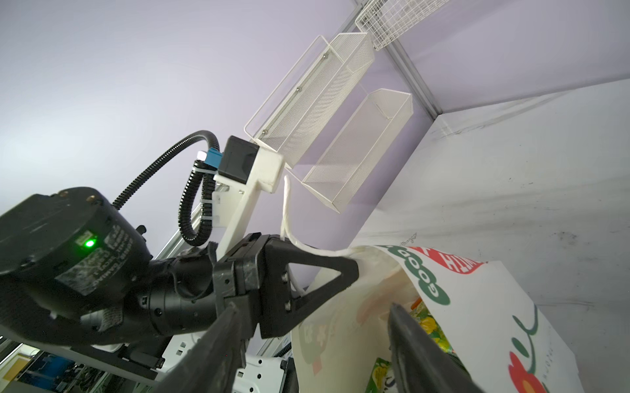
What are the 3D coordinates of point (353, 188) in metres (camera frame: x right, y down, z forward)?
(0.105, -0.004, 0.549)

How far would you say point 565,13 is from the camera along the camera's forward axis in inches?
15.65

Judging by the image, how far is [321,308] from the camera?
212mm

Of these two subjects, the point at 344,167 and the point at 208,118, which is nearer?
the point at 208,118

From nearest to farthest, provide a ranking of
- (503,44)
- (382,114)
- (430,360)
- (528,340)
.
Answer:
1. (430,360)
2. (528,340)
3. (503,44)
4. (382,114)

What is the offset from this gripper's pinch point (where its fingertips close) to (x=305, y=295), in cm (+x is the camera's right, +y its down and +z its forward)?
(-0.4, 3.2, 9.0)

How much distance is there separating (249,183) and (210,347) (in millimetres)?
112

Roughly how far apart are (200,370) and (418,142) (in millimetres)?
825

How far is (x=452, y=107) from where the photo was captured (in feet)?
2.341

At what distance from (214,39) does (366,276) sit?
0.589m

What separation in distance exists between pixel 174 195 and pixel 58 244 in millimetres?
480

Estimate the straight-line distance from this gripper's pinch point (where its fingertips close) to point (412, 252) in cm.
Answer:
11.4

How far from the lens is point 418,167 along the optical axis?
652 mm

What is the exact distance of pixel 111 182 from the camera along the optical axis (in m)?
0.501

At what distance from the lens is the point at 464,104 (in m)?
0.674

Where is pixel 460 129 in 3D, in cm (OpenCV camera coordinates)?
(41.6, -15.6, 61.4)

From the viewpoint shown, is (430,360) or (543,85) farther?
(543,85)

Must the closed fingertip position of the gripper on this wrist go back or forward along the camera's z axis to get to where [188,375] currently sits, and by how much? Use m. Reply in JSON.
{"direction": "back", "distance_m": 0.033}

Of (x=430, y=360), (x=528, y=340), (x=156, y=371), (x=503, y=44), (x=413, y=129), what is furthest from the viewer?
(x=413, y=129)

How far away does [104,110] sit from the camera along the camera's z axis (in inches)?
18.80

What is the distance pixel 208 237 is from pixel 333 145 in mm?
498

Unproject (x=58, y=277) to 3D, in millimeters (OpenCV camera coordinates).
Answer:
(-131, 43, 114)

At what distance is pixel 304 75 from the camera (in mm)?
583

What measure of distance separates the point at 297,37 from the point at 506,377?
676mm

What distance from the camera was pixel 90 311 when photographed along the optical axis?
0.134 metres

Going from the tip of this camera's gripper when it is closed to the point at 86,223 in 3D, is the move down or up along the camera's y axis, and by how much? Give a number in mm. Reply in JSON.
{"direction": "up", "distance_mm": 33}

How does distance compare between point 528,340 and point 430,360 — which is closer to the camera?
point 430,360
